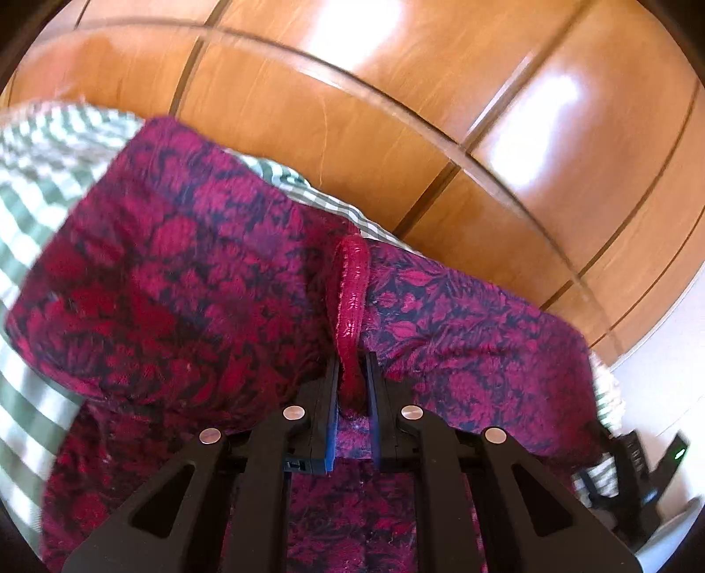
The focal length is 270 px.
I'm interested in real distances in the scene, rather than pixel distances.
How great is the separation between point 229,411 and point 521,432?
0.576 ft

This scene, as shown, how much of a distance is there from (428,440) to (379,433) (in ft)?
0.049

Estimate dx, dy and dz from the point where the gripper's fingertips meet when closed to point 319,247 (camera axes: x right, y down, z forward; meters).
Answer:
(-0.018, -0.061, 0.019)

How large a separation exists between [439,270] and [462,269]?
13.67 inches

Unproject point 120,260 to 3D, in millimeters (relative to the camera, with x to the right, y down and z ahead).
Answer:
(-89, -13, 75)

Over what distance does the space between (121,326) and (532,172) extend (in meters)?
0.474

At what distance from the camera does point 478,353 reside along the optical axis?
129 mm

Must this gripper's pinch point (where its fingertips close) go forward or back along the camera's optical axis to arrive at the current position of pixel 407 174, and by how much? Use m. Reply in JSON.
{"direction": "forward", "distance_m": 0.215}

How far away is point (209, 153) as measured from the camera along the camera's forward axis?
0.119m

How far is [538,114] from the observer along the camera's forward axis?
25.5 cm

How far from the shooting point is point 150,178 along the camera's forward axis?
0.318ft

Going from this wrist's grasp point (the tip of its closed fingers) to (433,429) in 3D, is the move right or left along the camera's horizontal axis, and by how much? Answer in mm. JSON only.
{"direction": "right", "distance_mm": 23}

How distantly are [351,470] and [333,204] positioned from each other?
29.0 cm

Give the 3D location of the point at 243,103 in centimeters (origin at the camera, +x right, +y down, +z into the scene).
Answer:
(-14.2, -24.8, 27.0)

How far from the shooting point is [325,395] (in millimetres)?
86

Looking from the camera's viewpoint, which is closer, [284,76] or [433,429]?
[433,429]

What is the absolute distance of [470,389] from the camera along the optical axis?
0.405 ft

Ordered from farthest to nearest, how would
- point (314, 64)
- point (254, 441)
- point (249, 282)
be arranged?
point (314, 64) → point (249, 282) → point (254, 441)

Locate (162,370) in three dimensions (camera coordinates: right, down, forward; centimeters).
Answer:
(-6.2, 2.5, 7.1)

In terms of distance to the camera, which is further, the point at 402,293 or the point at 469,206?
the point at 469,206

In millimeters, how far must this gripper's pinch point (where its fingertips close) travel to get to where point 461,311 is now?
62

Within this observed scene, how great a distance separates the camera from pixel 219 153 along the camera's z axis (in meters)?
0.124

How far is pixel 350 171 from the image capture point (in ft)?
1.125

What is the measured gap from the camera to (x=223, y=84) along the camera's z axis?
0.247m

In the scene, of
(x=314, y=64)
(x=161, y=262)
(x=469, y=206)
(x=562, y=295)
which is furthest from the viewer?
(x=562, y=295)

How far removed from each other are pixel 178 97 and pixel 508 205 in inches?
20.49

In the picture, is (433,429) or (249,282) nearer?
(433,429)
